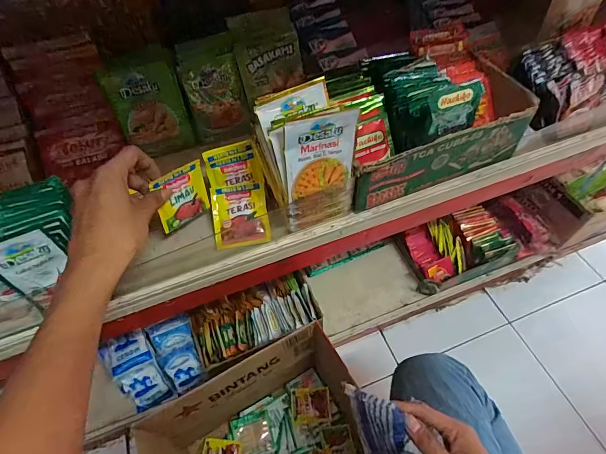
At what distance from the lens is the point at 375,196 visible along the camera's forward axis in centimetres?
47.8

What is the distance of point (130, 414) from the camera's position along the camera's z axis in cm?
77.5

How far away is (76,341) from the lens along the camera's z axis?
10.49 inches

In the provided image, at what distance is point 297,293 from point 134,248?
50.5cm

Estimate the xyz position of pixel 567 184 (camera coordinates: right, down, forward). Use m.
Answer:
(0.604, -0.096, 0.845)

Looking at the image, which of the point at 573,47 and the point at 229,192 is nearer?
the point at 229,192

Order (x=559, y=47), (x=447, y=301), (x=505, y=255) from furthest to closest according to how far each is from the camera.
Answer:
(x=447, y=301) > (x=505, y=255) > (x=559, y=47)

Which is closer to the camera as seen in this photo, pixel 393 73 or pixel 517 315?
pixel 393 73

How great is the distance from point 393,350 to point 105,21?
0.856 meters

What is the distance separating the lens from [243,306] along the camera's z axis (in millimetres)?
774

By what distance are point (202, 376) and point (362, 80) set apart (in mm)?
624

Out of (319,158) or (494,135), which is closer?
(319,158)

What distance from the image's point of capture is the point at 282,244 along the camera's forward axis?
0.465 m

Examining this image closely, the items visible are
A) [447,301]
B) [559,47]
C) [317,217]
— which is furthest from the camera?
[447,301]

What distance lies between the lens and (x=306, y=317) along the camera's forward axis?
2.508 ft

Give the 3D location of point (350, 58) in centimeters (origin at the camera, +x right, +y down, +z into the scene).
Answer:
(8.1, -28.9, 63.3)

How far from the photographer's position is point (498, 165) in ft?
1.734

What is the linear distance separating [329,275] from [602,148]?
22.63 inches

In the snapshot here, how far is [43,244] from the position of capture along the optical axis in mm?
347

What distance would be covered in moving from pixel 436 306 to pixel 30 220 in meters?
0.856

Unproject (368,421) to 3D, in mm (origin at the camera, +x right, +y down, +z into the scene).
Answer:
(76, 227, 432)

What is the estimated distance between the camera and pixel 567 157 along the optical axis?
0.563 m

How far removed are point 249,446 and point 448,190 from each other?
0.625 metres
